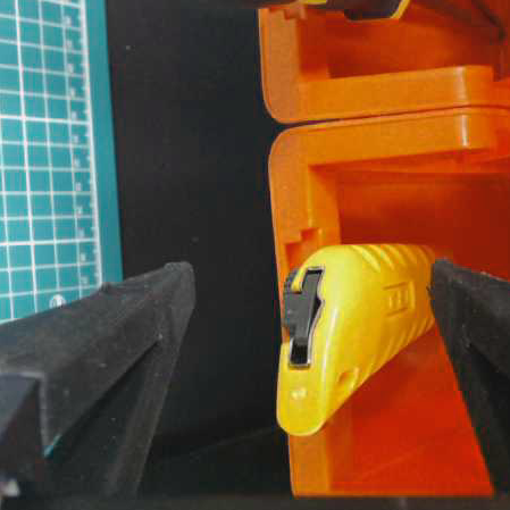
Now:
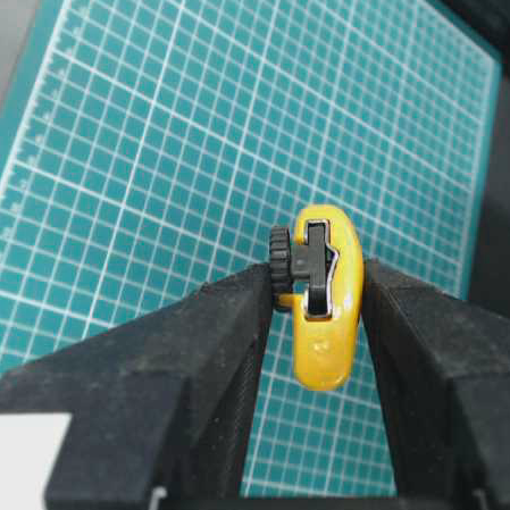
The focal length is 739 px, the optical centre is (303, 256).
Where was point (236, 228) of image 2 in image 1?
out of view
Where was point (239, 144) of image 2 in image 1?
out of view
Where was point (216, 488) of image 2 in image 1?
on the gripper
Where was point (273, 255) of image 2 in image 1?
moved
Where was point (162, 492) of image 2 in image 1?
on the gripper
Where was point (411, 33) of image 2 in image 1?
out of view
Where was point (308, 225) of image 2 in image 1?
moved
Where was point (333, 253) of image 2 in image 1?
moved
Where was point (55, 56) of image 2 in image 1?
out of view
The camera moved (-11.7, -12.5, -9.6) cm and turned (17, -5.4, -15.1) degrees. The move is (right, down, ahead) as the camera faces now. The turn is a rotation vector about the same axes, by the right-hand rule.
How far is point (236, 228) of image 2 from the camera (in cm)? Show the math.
Same point in image 1: out of view, so can't triangulate
Estimated depth ≈ 34.3 cm
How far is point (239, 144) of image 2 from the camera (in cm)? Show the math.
Same point in image 1: out of view, so can't triangulate
Estimated depth ≈ 34.5 cm
